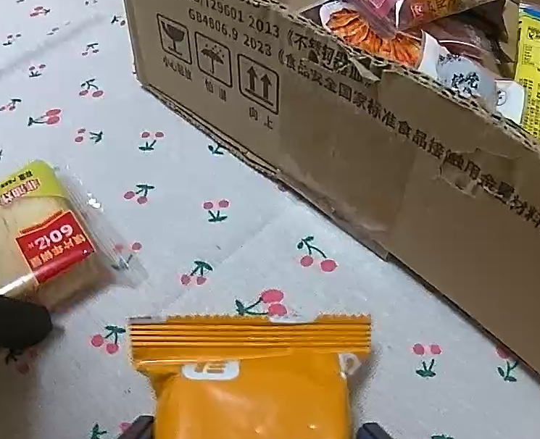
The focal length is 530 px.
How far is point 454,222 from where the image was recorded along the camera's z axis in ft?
0.528

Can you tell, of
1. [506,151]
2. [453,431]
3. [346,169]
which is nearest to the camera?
[506,151]

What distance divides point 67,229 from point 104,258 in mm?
22

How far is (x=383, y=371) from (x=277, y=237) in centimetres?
6.5

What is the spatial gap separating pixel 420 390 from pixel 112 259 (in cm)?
12.2

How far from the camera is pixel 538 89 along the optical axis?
23.3cm

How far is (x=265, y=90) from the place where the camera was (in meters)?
0.193

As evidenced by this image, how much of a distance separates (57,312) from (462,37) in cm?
23.8

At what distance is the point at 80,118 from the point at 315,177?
12.5 centimetres

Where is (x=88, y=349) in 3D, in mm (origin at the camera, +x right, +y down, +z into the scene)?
(-63, 44, 176)

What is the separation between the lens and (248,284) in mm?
194

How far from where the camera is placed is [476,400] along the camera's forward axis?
16.7 centimetres

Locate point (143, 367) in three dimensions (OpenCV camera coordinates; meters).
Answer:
(-0.034, 0.039, 0.139)

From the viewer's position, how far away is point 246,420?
125 mm

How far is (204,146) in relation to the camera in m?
0.238

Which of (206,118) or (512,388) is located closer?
(512,388)

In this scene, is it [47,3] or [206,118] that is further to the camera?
[47,3]

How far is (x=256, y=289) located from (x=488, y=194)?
88 millimetres

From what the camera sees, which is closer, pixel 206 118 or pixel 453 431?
pixel 453 431

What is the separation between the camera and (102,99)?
0.854 ft

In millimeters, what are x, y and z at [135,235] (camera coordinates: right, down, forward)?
(-52, 6, 207)

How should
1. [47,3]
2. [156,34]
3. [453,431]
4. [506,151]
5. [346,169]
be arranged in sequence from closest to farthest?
[506,151] → [453,431] → [346,169] → [156,34] → [47,3]

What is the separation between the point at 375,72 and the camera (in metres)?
0.151
